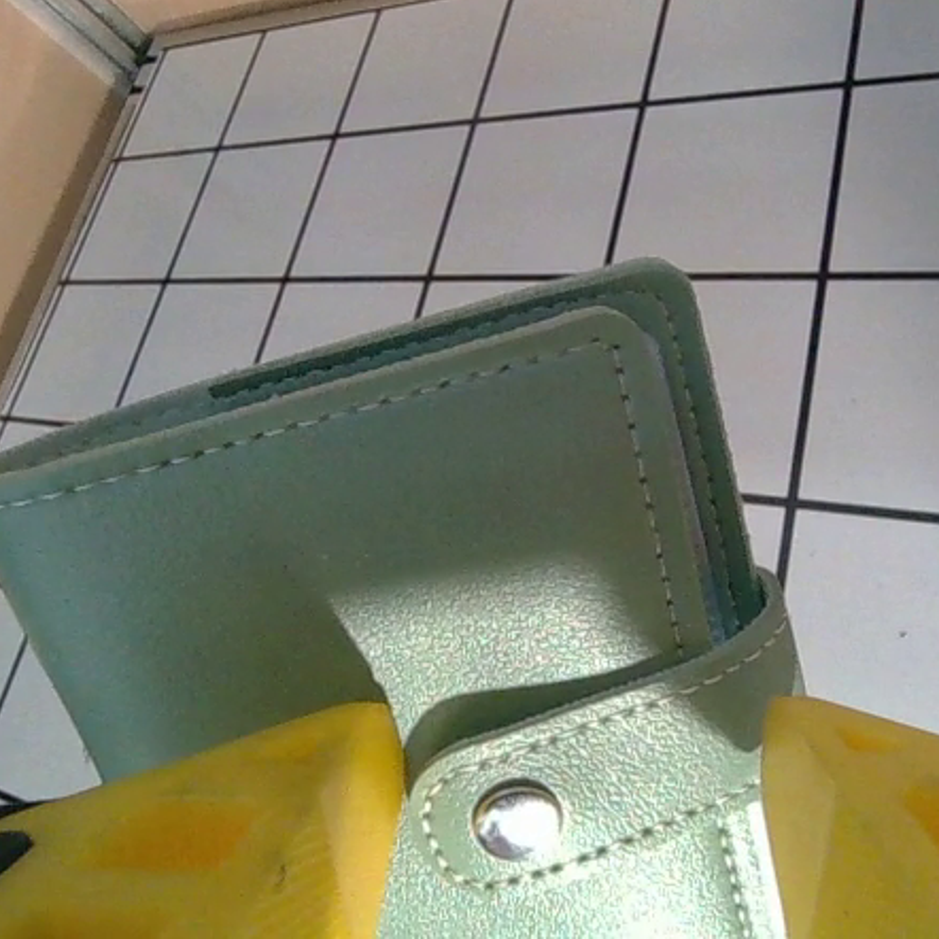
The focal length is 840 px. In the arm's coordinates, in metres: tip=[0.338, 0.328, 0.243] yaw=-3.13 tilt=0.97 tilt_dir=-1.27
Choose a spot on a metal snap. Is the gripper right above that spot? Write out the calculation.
Metal snap: pixel (515, 823)
Where the gripper would land: (572, 747)
Error right in the image ~ -0.004 m
Error up in the image ~ -0.008 m
Image right, in the arm's axes = (cos(yaw), sin(yaw)) = (cos(-3.13), sin(-3.13)) = (-1.000, -0.012)
Image up, in the arm's axes = (-sin(yaw), cos(yaw)) = (0.012, -1.000)
Move = error right * image right + error up * image up = -0.004 * (-1.000, -0.012) + (-0.008) * (0.012, -1.000) = (0.004, 0.008) m
Target = tip + move = (0.338, 0.328) + (0.004, 0.008) = (0.342, 0.336) m
Distance to move = sqrt(0.004**2 + 0.008**2) = 0.009 m
Lined up (within 0.02 m)? 0.009 < 0.02, so yes
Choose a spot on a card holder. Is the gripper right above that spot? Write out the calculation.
Card holder: pixel (408, 536)
Where the gripper would land: (572, 747)
Error right in the image ~ -0.007 m
Error up in the image ~ 0.018 m
Image right, in the arm's axes = (cos(yaw), sin(yaw)) = (cos(-3.13), sin(-3.13)) = (-1.000, -0.012)
Image up, in the arm's axes = (-sin(yaw), cos(yaw)) = (0.012, -1.000)
Move = error right * image right + error up * image up = -0.007 * (-1.000, -0.012) + 0.018 * (0.012, -1.000) = (0.007, -0.018) m
Target = tip + move = (0.338, 0.328) + (0.007, -0.018) = (0.345, 0.310) m
Distance to move = sqrt(0.007**2 + (-0.018)**2) = 0.019 m
Lined up (within 0.02 m)? 0.019 < 0.02, so yes
